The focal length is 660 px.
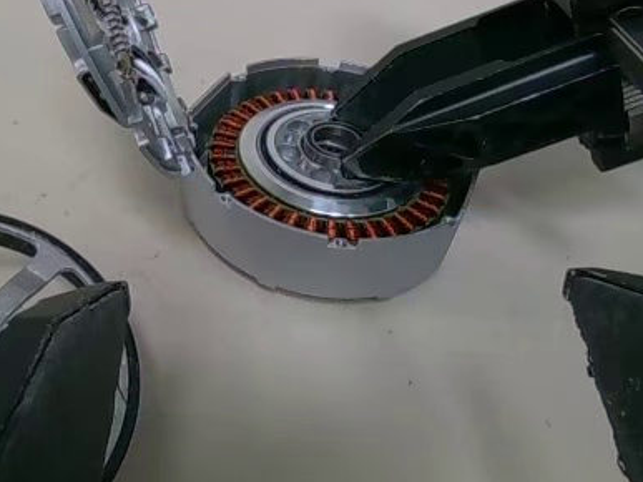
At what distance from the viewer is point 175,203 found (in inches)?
7.35

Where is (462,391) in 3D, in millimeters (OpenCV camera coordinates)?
(35, 38, 167)

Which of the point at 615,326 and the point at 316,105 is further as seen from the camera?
the point at 316,105

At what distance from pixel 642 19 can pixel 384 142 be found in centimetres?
6.6

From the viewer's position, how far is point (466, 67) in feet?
0.626

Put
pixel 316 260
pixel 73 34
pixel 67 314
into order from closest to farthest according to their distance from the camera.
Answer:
pixel 67 314, pixel 73 34, pixel 316 260

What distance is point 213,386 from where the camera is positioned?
15.1 cm

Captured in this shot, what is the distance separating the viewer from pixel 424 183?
18.6cm

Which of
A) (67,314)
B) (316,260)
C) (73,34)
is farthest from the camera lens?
(316,260)

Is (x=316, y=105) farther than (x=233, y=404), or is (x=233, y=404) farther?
(x=316, y=105)

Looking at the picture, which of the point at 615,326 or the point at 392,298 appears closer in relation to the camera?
the point at 615,326

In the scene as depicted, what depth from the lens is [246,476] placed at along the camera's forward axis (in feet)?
0.454

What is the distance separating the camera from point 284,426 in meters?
0.149

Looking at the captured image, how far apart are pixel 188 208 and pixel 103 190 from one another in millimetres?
26

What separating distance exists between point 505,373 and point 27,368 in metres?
0.133

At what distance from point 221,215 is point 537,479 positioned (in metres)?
0.099

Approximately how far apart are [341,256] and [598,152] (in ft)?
0.253

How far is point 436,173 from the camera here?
181 millimetres

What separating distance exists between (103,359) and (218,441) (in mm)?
58

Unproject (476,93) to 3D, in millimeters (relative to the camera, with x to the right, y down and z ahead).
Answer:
(38, -37, 165)

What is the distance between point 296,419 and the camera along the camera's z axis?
0.495 feet

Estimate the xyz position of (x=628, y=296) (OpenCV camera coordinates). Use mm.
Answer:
(42, 8, 93)

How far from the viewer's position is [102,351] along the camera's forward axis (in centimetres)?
9.1
